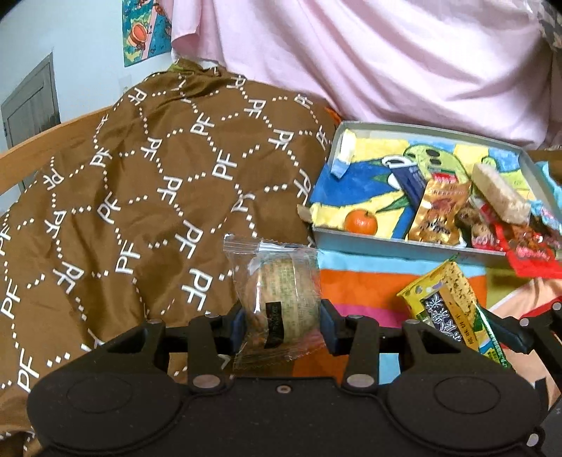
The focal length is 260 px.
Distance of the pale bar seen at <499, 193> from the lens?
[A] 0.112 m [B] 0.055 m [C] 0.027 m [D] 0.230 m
D
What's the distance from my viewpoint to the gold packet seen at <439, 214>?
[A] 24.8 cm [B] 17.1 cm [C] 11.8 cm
A
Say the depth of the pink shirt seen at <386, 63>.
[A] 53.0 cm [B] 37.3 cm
B
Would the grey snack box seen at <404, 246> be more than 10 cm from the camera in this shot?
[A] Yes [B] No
A
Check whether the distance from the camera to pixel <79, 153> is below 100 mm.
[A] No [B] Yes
A
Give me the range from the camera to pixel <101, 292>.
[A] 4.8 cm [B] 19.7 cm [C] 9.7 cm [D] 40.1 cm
B
